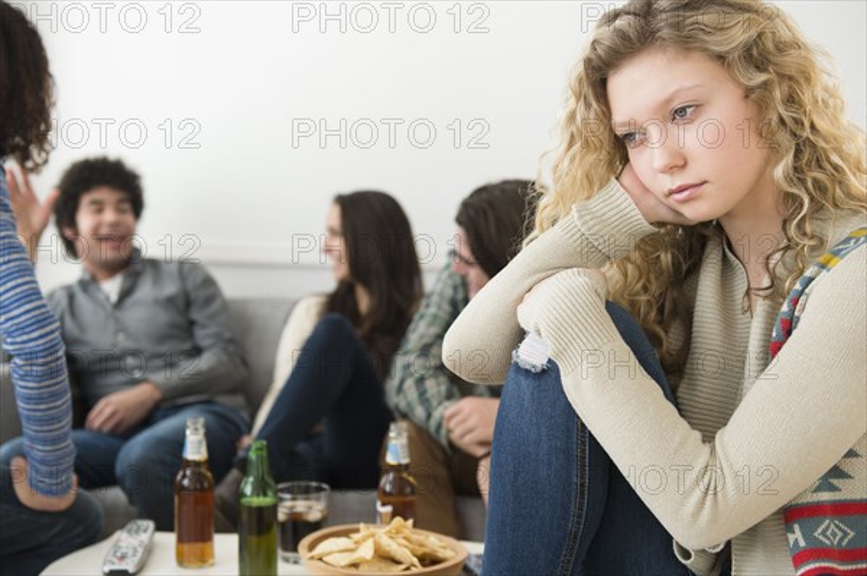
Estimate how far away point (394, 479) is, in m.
1.712
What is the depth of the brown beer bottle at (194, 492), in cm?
167.7
